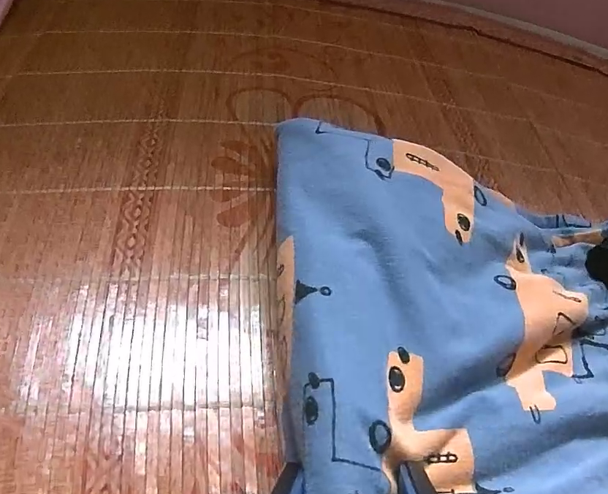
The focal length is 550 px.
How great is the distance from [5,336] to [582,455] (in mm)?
205

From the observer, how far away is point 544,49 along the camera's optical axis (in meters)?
0.496

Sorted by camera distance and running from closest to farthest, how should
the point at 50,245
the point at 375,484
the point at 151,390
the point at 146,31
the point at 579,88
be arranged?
the point at 375,484
the point at 151,390
the point at 50,245
the point at 146,31
the point at 579,88

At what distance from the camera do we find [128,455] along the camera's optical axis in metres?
0.158

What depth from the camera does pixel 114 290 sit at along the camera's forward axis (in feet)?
0.664

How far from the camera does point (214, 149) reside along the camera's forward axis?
0.273m

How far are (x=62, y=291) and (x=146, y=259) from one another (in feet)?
0.121

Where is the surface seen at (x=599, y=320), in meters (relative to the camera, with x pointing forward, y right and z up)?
(0.186, 0.112, -0.025)

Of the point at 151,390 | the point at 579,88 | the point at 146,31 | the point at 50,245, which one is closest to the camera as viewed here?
the point at 151,390

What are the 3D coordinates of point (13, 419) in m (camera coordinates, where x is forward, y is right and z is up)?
(0.158, -0.099, -0.053)

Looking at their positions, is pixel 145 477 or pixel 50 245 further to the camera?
pixel 50 245

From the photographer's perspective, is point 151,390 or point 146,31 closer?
point 151,390

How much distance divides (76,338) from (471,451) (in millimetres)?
140

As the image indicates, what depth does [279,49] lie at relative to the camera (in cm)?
36.6

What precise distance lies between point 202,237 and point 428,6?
0.392 m

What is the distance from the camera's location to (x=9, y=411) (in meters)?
0.160

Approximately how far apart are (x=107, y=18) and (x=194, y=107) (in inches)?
5.76

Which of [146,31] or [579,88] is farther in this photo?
[579,88]

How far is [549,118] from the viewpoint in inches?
15.29

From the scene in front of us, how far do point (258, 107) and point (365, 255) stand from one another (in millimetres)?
157

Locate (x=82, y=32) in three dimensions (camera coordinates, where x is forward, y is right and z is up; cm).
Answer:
(34.7, -15.8, 15.8)

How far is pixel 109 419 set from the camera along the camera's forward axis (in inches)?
6.53

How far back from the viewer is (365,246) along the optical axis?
186 mm
